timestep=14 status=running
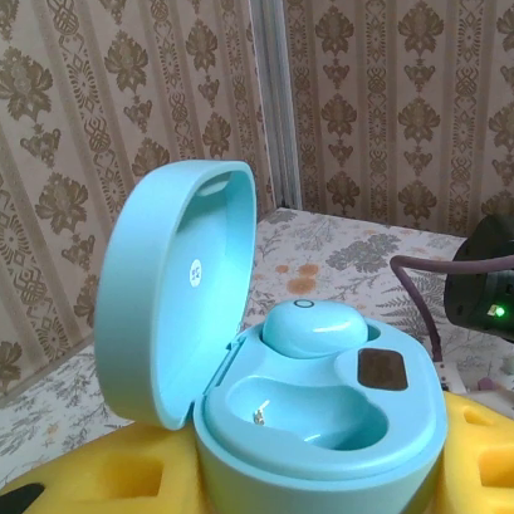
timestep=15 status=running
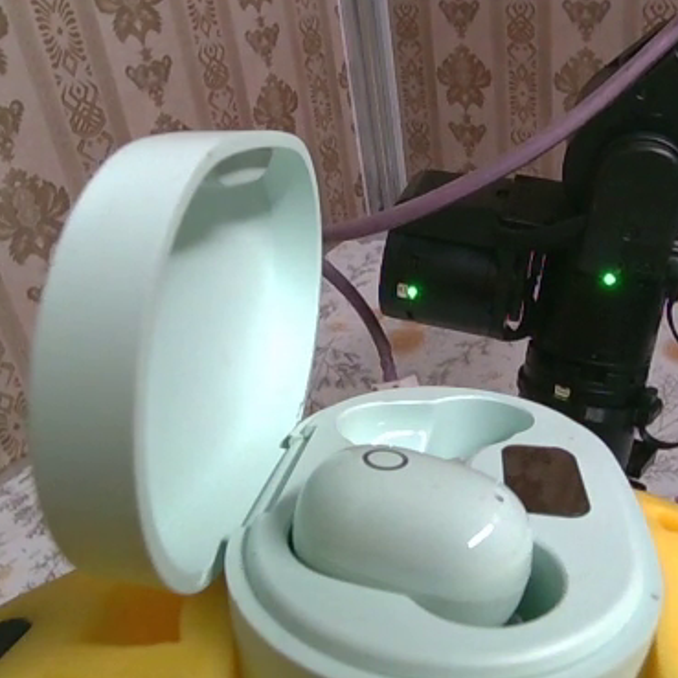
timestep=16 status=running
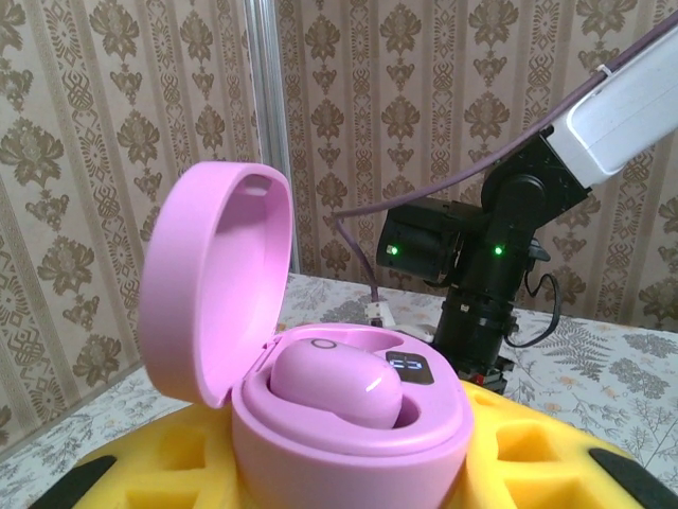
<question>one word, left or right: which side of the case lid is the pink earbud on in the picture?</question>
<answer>right</answer>
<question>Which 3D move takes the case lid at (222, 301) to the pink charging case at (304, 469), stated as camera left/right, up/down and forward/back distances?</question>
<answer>right: 0.020 m / down: 0.017 m / back: 0.033 m</answer>
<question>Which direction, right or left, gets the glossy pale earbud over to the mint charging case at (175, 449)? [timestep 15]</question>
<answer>left</answer>
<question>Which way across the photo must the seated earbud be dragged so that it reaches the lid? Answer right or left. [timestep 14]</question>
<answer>left</answer>
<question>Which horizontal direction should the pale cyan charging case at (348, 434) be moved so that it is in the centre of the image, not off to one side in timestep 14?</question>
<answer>left</answer>
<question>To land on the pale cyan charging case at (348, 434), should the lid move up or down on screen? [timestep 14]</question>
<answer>down</answer>
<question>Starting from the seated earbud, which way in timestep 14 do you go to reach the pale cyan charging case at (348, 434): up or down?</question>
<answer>down</answer>
